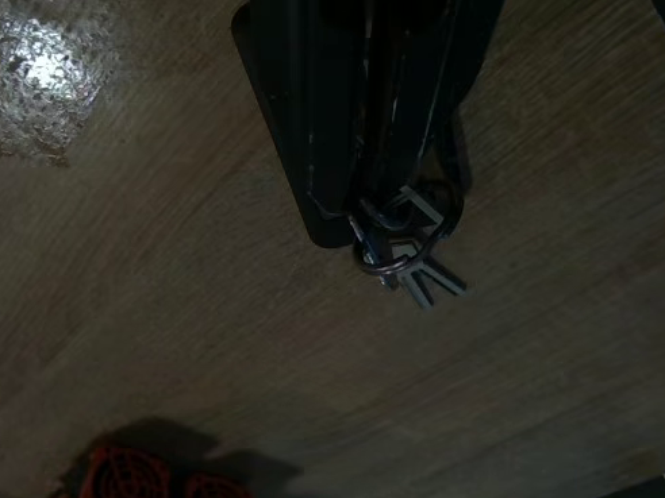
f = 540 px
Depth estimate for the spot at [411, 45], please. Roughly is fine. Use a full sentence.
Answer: Relative to the camera, the spot at [411, 45] sits at a depth of 7 cm.
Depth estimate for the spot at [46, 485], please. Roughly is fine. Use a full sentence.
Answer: Relative to the camera, the spot at [46, 485] sits at a depth of 40 cm.
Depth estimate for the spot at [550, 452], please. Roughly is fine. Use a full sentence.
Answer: Relative to the camera, the spot at [550, 452] sits at a depth of 41 cm.
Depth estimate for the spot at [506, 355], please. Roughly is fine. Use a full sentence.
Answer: Relative to the camera, the spot at [506, 355] sits at a depth of 32 cm.
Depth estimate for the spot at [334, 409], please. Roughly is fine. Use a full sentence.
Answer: Relative to the camera, the spot at [334, 409] sits at a depth of 35 cm.
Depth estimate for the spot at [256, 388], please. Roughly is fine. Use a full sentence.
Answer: Relative to the camera, the spot at [256, 388] sits at a depth of 32 cm.
